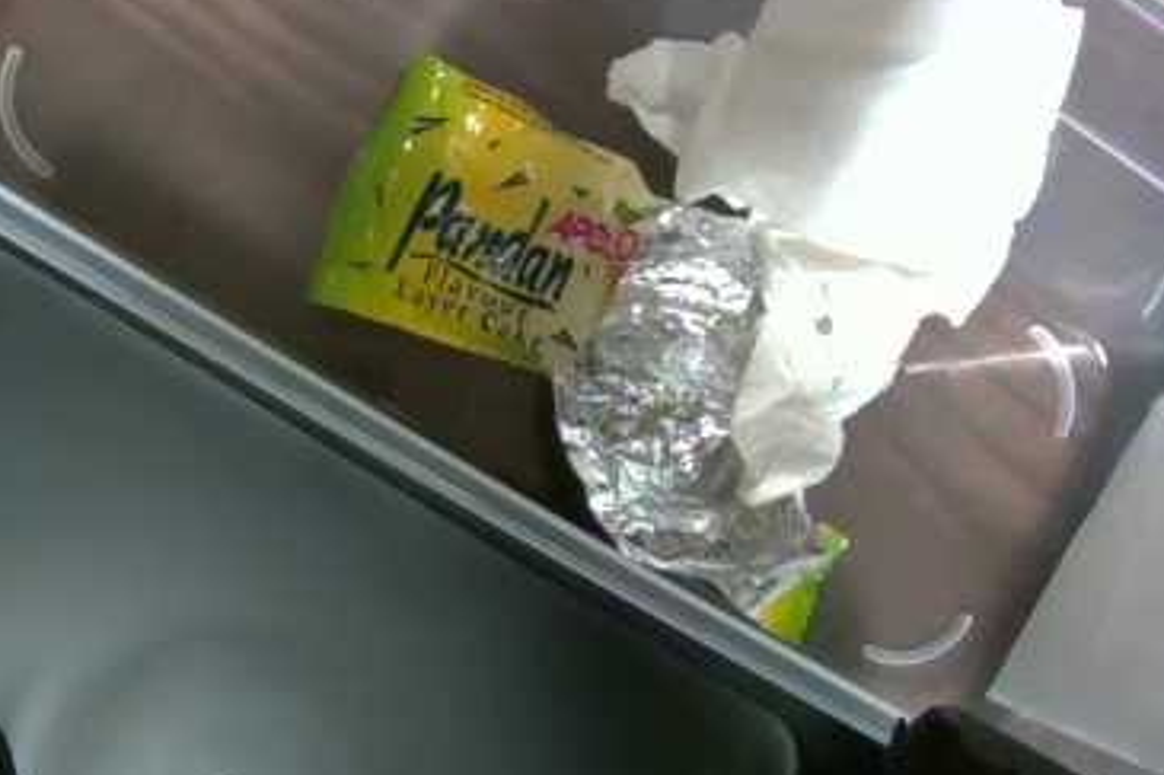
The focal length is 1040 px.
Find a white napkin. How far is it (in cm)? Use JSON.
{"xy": [878, 110], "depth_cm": 19.6}
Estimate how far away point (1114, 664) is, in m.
0.232
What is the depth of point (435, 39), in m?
0.253
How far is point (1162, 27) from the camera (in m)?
0.173
